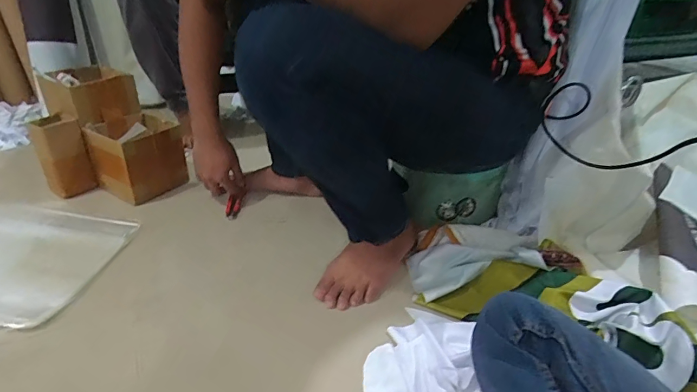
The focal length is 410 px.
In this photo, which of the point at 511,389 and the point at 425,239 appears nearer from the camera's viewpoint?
the point at 511,389

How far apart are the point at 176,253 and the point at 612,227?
0.879 meters

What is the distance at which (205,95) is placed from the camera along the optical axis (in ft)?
2.732

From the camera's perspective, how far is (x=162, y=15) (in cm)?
96.8

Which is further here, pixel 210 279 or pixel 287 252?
pixel 287 252

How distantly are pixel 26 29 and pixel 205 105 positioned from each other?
730 millimetres

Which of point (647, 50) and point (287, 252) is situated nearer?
point (287, 252)

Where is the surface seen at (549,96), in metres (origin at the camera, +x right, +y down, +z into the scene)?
(0.364, -0.180, 0.750)

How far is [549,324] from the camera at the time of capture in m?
0.471

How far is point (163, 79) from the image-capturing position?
1076 millimetres

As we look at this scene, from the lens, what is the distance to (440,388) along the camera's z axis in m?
0.590

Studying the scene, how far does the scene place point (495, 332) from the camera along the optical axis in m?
0.497

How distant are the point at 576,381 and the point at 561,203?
44.0 centimetres

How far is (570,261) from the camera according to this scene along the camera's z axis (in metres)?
0.761

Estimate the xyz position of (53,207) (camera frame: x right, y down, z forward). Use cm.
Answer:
(-63.9, 2.4, 89.8)

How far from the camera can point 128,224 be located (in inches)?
33.49

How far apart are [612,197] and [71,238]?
1048 mm

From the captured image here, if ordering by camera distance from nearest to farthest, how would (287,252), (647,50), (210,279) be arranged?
(210,279)
(287,252)
(647,50)

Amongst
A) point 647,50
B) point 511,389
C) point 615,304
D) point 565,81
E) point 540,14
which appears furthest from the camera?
point 647,50

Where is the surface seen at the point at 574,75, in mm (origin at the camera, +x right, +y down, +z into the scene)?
(397, -212, 729)

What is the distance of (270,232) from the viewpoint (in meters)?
0.909

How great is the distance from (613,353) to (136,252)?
0.779 meters

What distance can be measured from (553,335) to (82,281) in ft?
2.456
